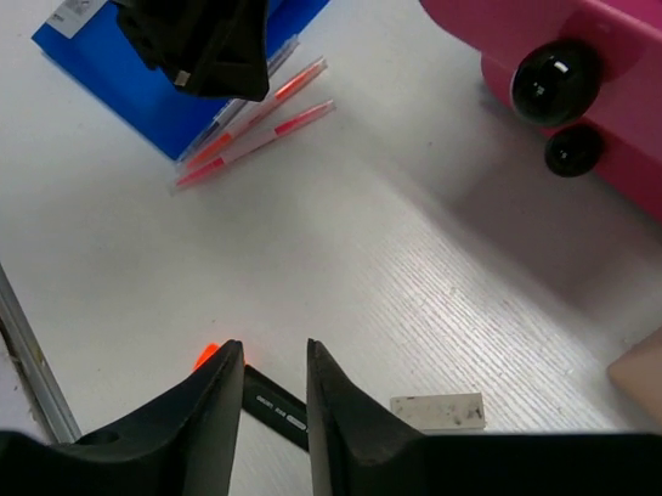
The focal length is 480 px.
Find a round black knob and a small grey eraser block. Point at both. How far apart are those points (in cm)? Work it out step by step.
Round black knob: pixel (556, 82), depth: about 17.0 cm
Small grey eraser block: pixel (424, 412), depth: about 29.0 cm
Offset across the image: about 14.9 cm
Depth offset = 29.0 - 17.0 = 12.0 cm
Total distance = sqrt(offset across the image^2 + depth offset^2) = sqrt(14.9^2 + 12.0^2) = 19.1 cm
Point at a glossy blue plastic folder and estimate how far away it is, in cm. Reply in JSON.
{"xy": [97, 55], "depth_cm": 45.2}
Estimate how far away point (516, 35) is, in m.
0.193
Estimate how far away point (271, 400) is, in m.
0.316
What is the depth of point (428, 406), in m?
0.291
